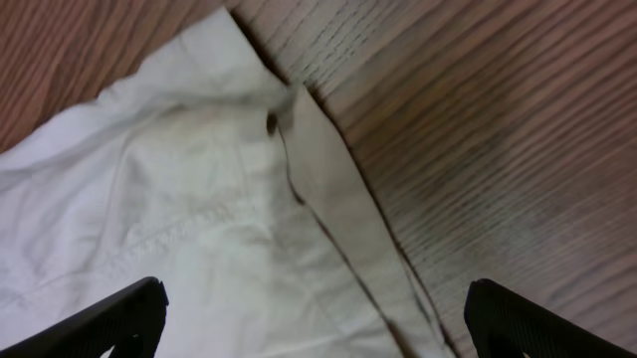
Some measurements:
Still short of the cloth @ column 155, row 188 after the jaws advance 20 centimetres straight ahead?
Answer: no
Which way is the cloth from the fingertips, left or right, and how far? Don't use digits.
Answer: left: ten centimetres
